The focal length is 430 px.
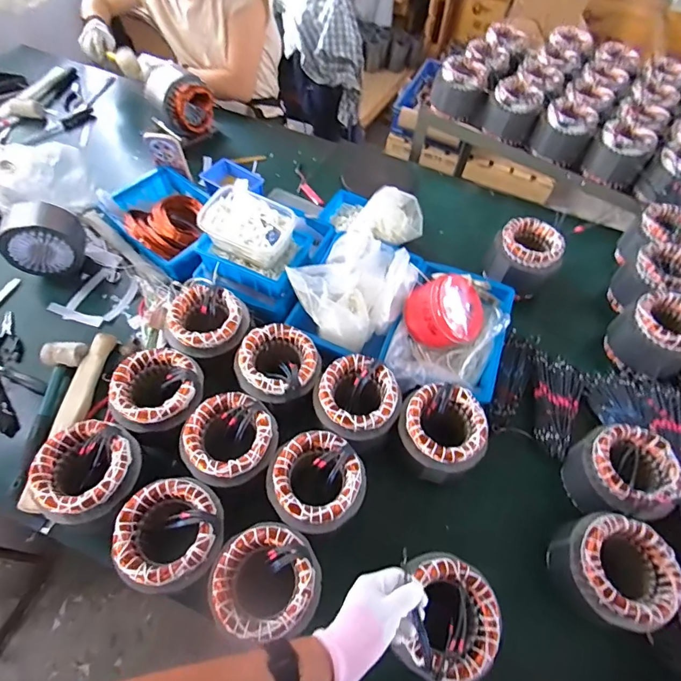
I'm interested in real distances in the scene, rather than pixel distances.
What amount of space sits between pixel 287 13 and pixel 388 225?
1.242m

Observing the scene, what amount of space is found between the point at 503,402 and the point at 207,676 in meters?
0.653

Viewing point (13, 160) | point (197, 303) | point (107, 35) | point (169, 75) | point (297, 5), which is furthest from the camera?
point (297, 5)

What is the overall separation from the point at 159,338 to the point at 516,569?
83.1 cm

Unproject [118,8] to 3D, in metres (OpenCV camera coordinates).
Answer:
(-0.718, -1.076, 1.389)

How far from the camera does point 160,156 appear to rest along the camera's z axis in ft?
3.423

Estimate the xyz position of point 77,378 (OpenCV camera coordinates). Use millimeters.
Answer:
(-507, 73, 826)

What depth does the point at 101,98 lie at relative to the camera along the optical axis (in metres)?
1.451

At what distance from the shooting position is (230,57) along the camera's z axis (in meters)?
1.310

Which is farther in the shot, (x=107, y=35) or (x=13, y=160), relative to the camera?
(x=107, y=35)

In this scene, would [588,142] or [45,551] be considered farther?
[45,551]

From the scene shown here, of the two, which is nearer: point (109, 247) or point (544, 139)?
point (109, 247)

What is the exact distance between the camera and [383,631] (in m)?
0.454

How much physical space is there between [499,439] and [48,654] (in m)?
1.415

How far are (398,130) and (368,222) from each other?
1.906 metres

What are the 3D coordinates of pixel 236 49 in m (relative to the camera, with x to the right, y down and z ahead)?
(-0.314, -0.882, 1.298)

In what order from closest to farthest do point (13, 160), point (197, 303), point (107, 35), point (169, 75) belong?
point (197, 303) → point (13, 160) → point (169, 75) → point (107, 35)

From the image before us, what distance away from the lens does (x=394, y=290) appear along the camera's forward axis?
81.6 centimetres

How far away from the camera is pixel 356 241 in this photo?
879 millimetres

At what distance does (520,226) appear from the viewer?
3.263 ft

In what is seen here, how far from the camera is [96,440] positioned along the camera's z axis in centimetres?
64.9

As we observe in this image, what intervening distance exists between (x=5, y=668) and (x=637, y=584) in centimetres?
161.0
